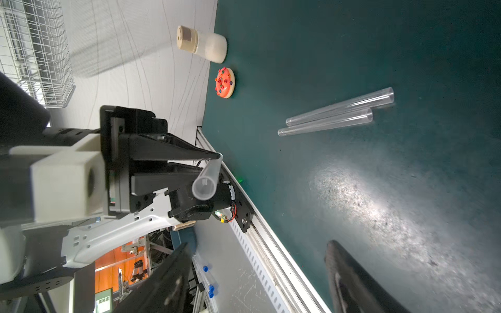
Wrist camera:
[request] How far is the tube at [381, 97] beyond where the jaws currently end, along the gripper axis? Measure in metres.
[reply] 0.14 metres
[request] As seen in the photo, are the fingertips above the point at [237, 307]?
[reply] yes
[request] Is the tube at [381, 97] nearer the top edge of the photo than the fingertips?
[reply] yes
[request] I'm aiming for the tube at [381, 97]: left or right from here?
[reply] right
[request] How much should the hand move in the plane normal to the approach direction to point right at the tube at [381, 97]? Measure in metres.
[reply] right by 0.13 metres; up by 0.05 metres
